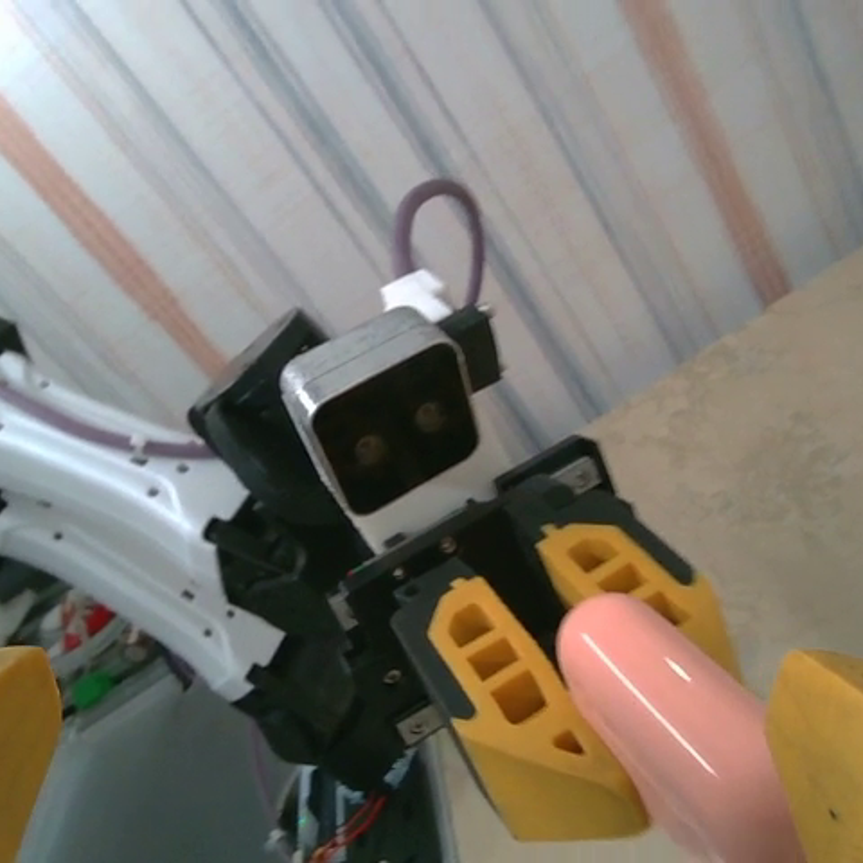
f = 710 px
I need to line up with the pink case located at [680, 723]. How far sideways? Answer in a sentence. The side offset from the fingertips to the pink case located at [680, 723] works out to 4.3 cm to the right.
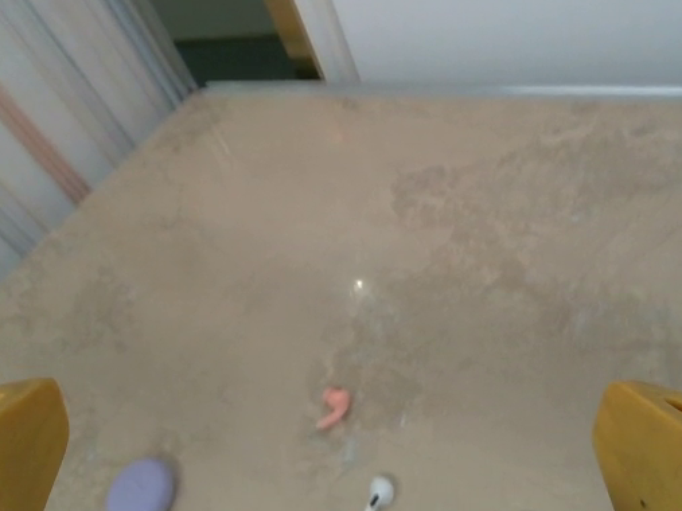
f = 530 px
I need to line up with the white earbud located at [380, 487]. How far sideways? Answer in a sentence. The side offset from the fingertips to the white earbud located at [380, 487] works out to 2.9 cm to the right.
